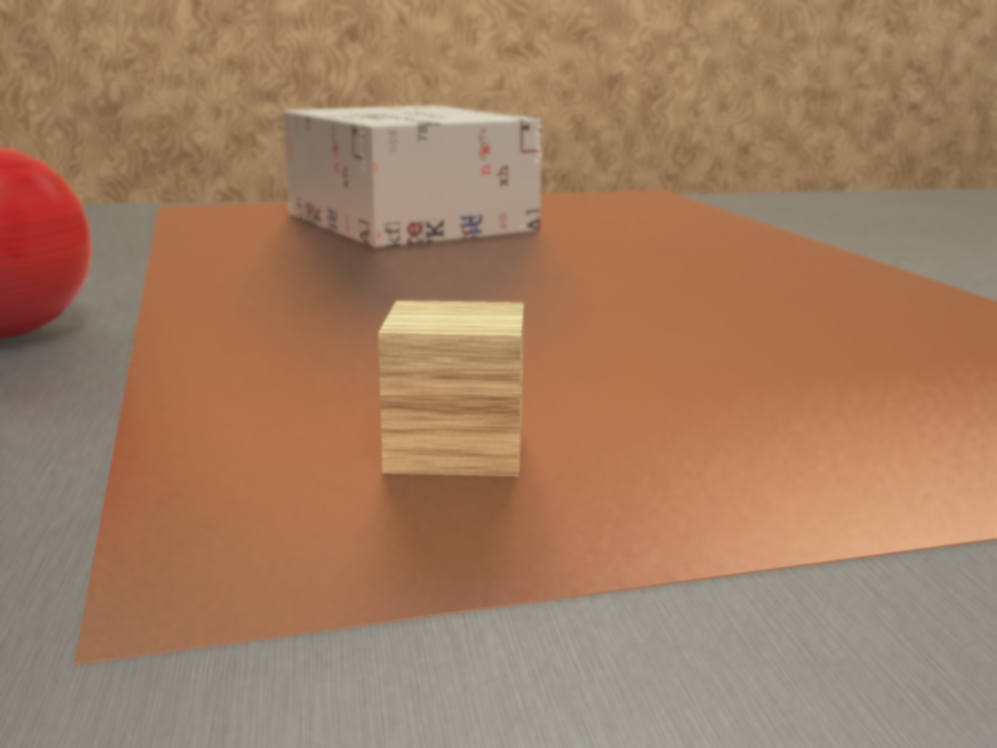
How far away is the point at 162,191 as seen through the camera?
0.772 meters

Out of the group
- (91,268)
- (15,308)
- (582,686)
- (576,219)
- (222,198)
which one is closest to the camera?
(582,686)

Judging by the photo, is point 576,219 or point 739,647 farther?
point 576,219

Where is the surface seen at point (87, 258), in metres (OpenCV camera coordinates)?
(-0.133, -0.037, 0.344)

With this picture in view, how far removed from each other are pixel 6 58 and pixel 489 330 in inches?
24.97

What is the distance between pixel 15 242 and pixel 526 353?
0.513ft

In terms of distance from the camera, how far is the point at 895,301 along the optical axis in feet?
1.311

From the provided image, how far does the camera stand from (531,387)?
0.980 feet

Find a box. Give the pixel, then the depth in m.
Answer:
(413, 173), 0.490 m

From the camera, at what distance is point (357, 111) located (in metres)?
0.555

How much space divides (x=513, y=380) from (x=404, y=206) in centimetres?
27.6

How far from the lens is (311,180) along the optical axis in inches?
21.38

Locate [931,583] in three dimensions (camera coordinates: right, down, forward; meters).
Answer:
(0.080, 0.038, 0.195)

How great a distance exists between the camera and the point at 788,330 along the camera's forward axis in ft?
1.178

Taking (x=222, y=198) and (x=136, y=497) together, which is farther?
(x=222, y=198)

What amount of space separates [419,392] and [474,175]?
291 mm

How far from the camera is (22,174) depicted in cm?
32.3

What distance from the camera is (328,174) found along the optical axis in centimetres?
52.3
